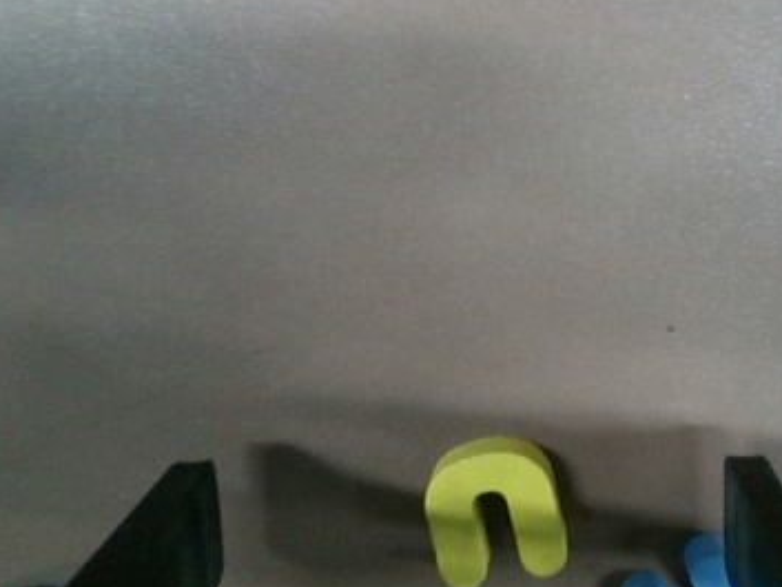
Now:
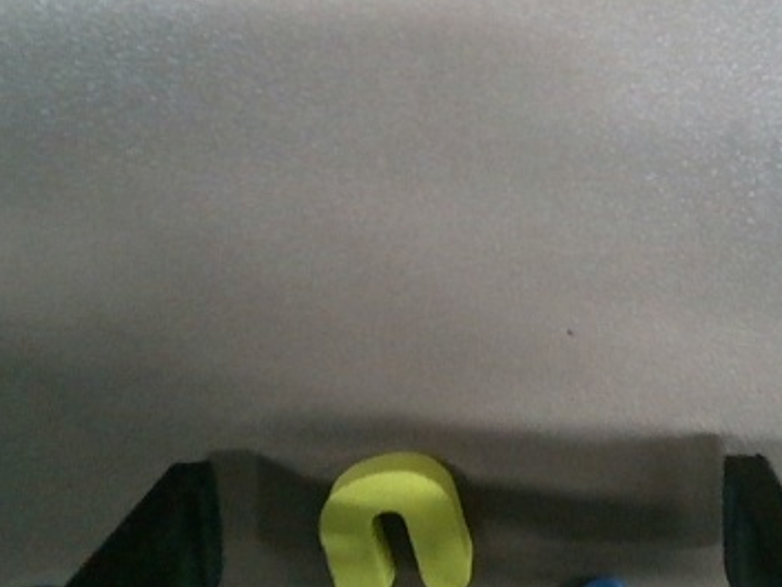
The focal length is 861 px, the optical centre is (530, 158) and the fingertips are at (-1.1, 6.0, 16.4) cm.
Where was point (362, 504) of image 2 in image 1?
[466, 483]
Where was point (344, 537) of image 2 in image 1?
[448, 514]
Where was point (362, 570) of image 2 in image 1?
[463, 547]
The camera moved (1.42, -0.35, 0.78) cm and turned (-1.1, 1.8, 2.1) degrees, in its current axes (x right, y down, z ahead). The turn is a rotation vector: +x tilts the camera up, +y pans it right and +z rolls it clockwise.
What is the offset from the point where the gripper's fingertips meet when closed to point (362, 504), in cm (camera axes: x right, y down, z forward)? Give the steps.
Match in image 1: (466, 483)
Lens distortion: small
Without the rotation = (466, 483) rotated by (1.1, -1.8, -2.1) degrees = (451, 468)
Parallax in x = 451 - 362 = 89 px
Pixels from centre = 451 - 530 = -79 px
Depth = (focal length × move right - pixels from centre × move ahead) / parallax = (861 × 1.42 - (-79) × 0.78) / 89 = (1222.62 - (-61.62)) / 89 = 1284.24 / 89 = 14.4 cm
Right of the camera = (x - centre x) × depth / focal length = (362 - 530) × 14.4 / 861 = -2.8 cm
Down from the camera = (y - centre y) × depth / focal length = (504 - 158) × 14.4 / 861 = 5.8 cm
Offset = (right, down, depth) - fingertips = (-2.8, 5.8, 14.4) - (-1.1, 6.0, 16.4) = (-1.7, -0.2, -2.0) cm
Would closing now pinch that exact spot? yes
